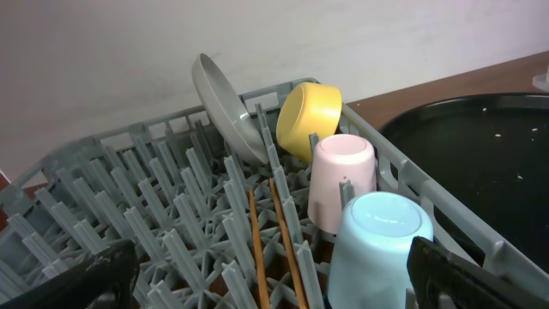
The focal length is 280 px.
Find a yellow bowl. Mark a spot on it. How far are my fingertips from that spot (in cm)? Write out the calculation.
Where the fingertips would meet: pixel (272, 253), depth ≈ 9.5 cm
Yellow bowl: pixel (311, 107), depth ≈ 35.4 cm
Forward = object depth − fingertip depth = 35.4 − 9.5 = 25.9 cm
Right of the fingertips ≈ 4.8 cm
Down from the fingertips ≈ -9.4 cm
Straight-line distance = √(forward² + right² + down²) = √(25.9² + 4.8² + (-9.4)²) = 28.0 cm
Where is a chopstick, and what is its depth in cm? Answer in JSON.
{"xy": [258, 251], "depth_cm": 28.9}
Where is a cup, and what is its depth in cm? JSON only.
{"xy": [344, 160], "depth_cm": 25.3}
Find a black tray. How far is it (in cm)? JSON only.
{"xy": [473, 137], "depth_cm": 40.6}
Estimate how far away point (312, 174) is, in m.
0.289
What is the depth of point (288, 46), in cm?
56.0
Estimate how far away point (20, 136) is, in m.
0.583
